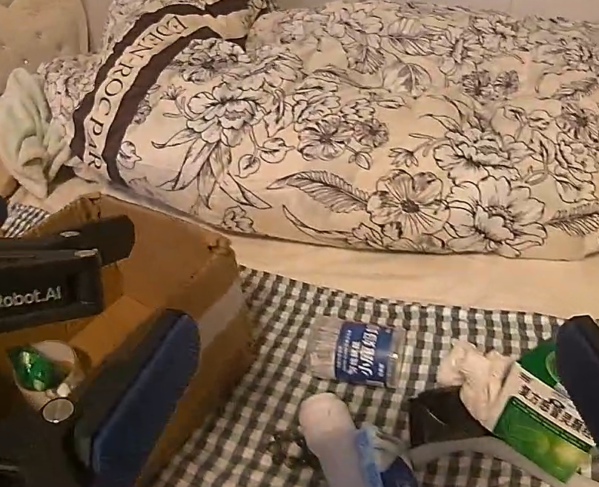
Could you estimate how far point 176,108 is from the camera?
2.137 feet

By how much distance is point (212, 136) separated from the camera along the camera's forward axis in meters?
0.634

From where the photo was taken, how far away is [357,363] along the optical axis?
1.359 feet

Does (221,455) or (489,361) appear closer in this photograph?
(489,361)

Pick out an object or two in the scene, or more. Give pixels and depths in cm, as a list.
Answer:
- white cylinder [336, 446]: 34.8 cm

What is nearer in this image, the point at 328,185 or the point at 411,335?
the point at 411,335

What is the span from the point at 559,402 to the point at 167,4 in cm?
86.8

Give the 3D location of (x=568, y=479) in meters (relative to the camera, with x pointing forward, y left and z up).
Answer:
(0.284, -0.201, -0.198)

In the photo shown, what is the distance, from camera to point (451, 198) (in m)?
0.551

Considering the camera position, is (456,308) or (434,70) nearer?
(456,308)

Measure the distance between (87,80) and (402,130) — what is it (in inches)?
21.91

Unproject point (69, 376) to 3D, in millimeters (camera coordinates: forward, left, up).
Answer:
(430, 248, -145)

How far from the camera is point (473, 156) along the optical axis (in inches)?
22.18

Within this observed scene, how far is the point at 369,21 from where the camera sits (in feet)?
2.430

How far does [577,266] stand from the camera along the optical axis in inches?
20.92

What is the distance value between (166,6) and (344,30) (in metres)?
0.342

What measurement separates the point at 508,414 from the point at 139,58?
0.714 m

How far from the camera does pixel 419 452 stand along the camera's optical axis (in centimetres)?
36.4
